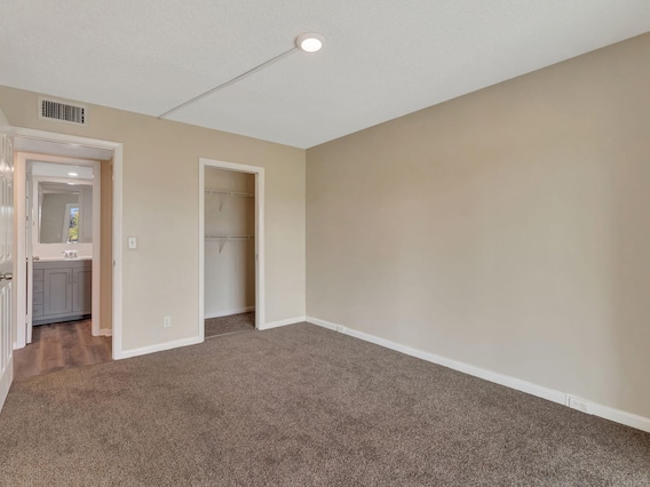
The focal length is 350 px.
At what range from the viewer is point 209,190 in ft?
16.5

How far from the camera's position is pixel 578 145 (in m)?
2.52

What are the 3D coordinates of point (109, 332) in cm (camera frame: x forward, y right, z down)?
(446, -277, 114)

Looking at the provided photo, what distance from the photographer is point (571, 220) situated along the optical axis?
255 centimetres

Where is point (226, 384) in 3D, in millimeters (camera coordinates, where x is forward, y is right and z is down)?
(2904, -825, 1175)

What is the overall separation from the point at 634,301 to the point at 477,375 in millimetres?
1318

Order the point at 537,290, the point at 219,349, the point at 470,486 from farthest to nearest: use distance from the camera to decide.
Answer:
the point at 219,349 → the point at 537,290 → the point at 470,486

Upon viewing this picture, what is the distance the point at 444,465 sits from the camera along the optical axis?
1.90 metres

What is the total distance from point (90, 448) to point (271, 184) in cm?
340

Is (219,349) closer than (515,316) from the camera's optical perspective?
No

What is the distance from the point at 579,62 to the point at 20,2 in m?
3.54

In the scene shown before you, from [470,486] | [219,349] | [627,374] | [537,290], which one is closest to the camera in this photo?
[470,486]

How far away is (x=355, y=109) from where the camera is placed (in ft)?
11.5

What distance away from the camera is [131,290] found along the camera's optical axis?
356 centimetres

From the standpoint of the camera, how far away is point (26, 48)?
2.36 m

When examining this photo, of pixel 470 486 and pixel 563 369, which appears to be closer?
pixel 470 486

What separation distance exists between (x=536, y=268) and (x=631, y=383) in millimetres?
918

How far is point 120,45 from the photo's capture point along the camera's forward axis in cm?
230

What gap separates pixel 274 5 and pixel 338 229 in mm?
2890

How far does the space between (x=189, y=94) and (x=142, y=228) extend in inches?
57.4

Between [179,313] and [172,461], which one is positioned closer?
[172,461]

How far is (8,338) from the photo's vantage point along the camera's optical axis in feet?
8.99

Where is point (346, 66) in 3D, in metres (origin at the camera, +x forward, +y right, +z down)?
(2.62, 0.16, -1.32)
